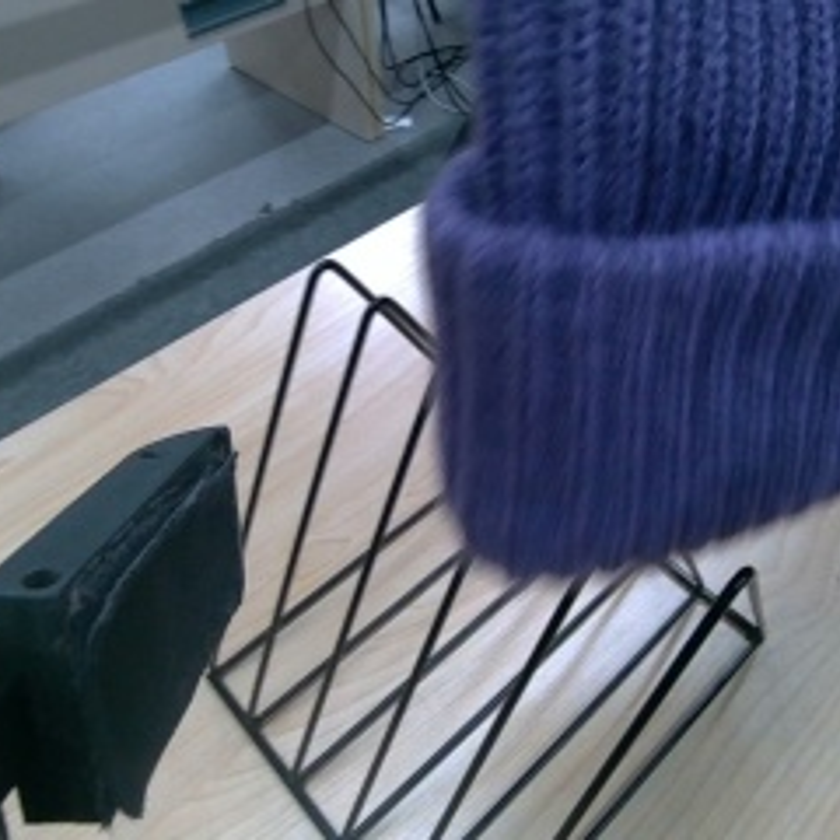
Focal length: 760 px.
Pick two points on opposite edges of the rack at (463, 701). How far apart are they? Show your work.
True size ≈ 23.3 cm
Edge pixels: (251, 487), (643, 781)
Size in the image = √((643 − 251)² + (781 − 487)²) = 490 px
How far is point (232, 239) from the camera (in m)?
1.487
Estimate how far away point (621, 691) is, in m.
0.328
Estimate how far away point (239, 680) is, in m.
0.332
